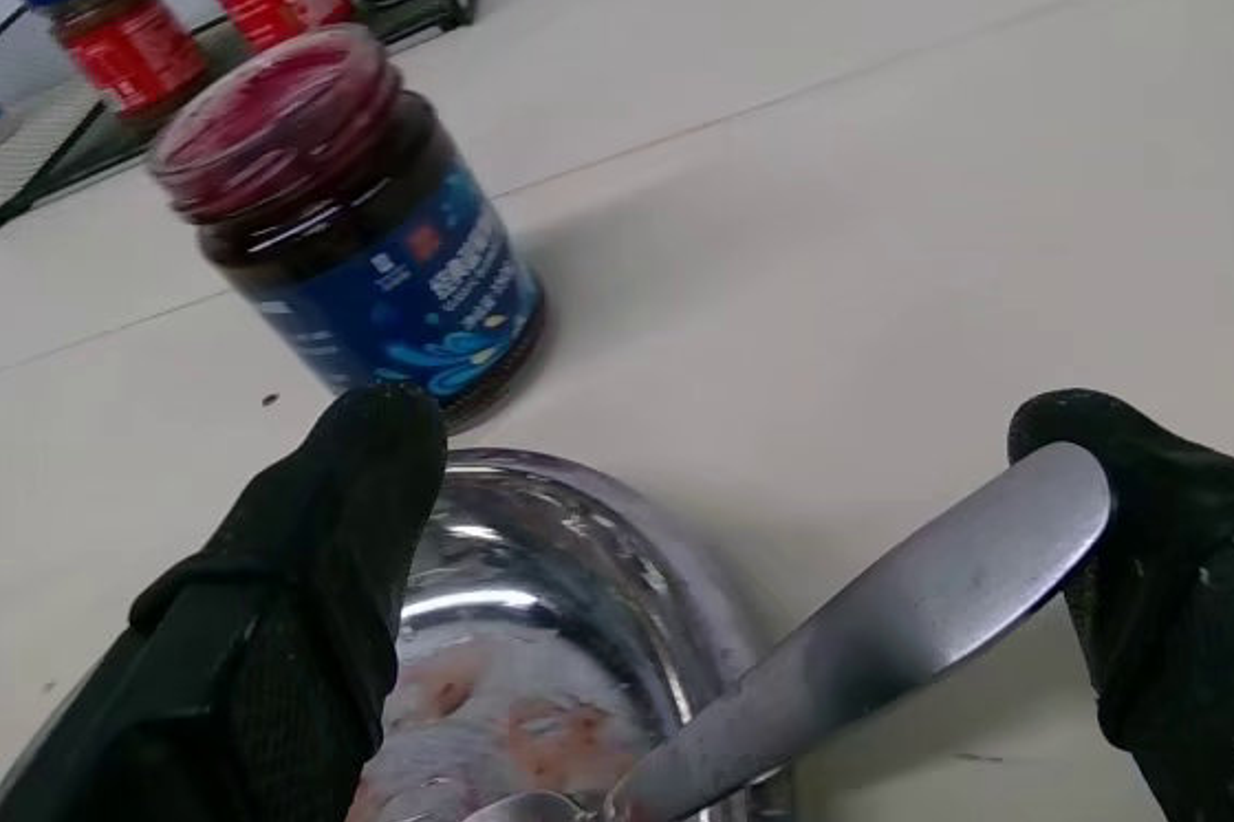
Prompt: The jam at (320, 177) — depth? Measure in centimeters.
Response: Depth: 16.8 cm.

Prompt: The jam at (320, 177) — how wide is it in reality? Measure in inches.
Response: Around 2.1 in across.

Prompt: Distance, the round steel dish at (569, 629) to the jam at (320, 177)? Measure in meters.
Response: Straight line: 0.098 m.

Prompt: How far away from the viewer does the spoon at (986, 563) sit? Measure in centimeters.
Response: Looks like 7.6 cm.

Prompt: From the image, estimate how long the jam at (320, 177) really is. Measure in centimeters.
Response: Probably 9.4 cm.

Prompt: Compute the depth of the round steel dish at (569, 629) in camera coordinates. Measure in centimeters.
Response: 15.1 cm or so.

